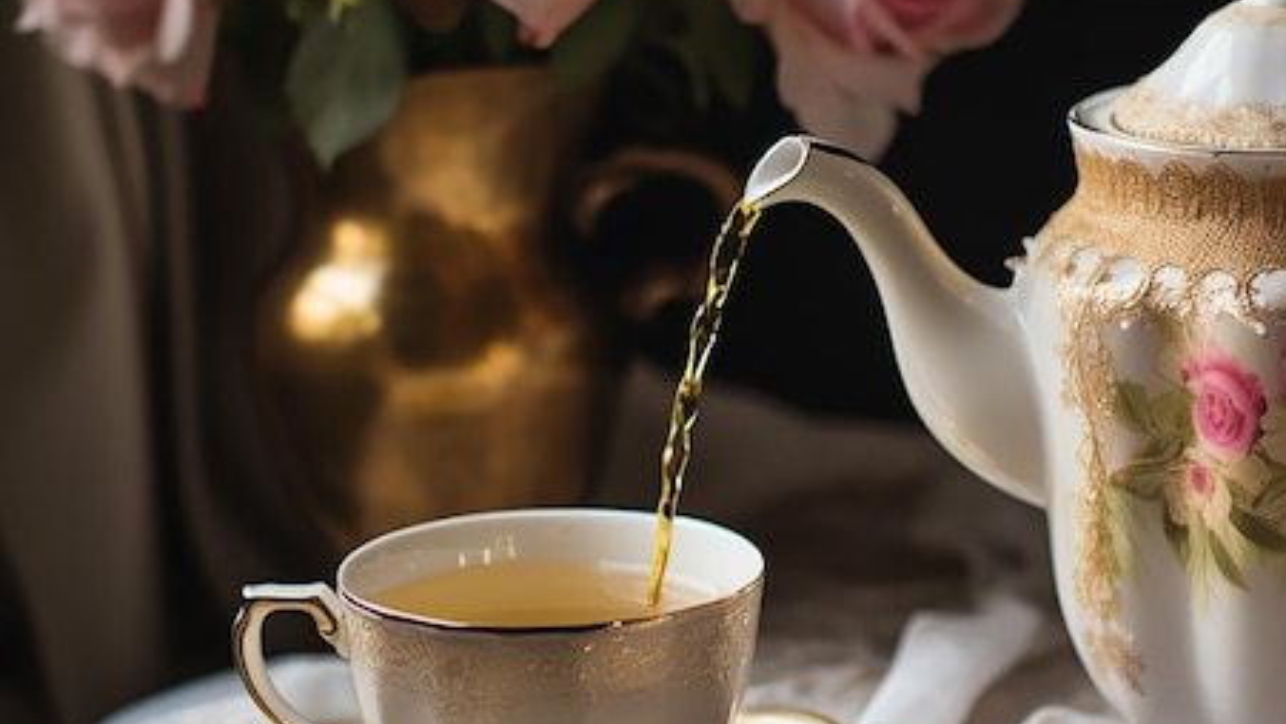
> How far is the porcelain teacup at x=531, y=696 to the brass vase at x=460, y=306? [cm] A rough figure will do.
The distance is about 22 cm.
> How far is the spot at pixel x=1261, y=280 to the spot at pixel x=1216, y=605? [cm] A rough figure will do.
The distance is about 7 cm.
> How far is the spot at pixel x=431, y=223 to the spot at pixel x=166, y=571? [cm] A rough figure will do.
The distance is about 17 cm.
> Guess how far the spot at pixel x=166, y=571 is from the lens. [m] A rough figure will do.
Its depth is about 1.11 m.
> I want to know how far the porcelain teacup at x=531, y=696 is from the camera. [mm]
About 782 mm from the camera.
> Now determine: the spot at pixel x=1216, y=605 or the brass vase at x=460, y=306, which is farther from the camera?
The brass vase at x=460, y=306 is further.
